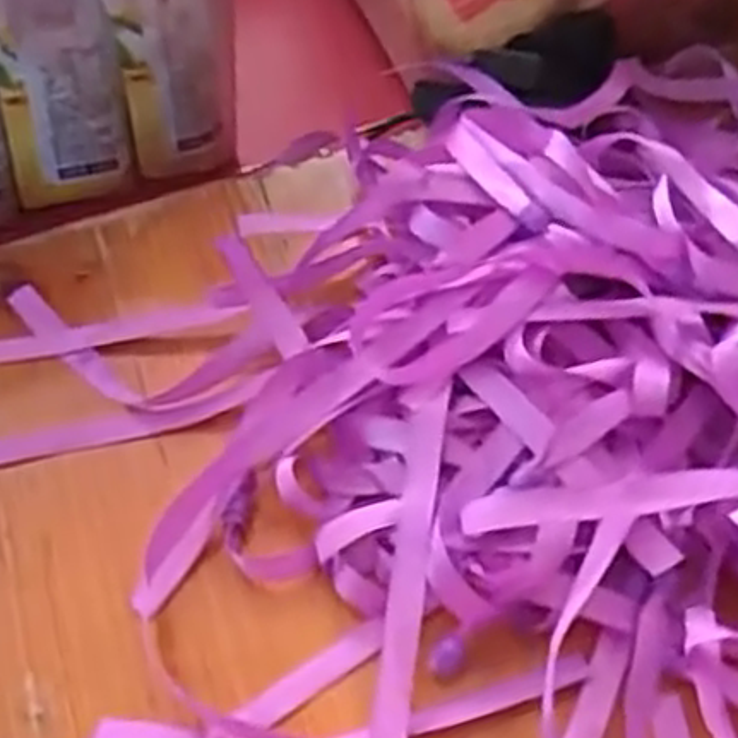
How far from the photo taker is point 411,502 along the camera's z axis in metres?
0.33

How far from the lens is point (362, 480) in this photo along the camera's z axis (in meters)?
0.35

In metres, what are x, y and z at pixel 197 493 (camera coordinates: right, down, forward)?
(-0.051, 0.038, 0.351)

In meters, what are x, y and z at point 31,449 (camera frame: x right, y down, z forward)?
(-0.110, 0.026, 0.384)

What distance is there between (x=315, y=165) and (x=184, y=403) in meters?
0.13

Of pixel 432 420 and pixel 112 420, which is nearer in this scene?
pixel 432 420

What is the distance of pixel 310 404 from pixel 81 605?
0.290 feet

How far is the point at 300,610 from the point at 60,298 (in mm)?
167

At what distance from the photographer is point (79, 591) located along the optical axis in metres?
0.35

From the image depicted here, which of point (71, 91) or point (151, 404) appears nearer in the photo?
point (151, 404)

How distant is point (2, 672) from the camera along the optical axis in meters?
0.34

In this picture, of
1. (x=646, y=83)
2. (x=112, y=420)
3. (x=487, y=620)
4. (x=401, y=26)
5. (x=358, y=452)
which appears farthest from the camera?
(x=401, y=26)

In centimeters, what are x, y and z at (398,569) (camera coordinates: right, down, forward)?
(0.9, 5.6, 32.1)

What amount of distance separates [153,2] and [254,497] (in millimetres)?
219

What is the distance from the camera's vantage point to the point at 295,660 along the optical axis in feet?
1.06

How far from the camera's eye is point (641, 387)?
0.32 metres

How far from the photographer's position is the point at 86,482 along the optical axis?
0.38 metres

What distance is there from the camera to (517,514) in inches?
12.04

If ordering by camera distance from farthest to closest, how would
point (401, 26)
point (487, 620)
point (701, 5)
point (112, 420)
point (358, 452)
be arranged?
point (401, 26) > point (701, 5) > point (112, 420) > point (358, 452) > point (487, 620)

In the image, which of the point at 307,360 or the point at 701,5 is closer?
the point at 307,360

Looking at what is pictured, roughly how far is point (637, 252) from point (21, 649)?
0.22m

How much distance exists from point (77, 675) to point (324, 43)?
422mm

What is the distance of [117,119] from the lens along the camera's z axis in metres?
0.49
